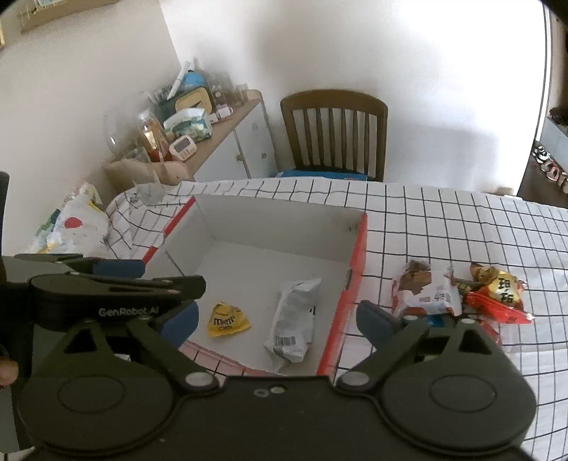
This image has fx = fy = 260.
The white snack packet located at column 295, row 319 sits 32 cm from the camera.
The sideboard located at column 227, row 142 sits 79 cm from the camera.
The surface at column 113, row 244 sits 52 cm from the camera.
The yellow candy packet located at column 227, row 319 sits 33 cm from the camera.
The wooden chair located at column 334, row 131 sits 101 cm from the camera.
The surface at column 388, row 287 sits 34 cm from the camera.
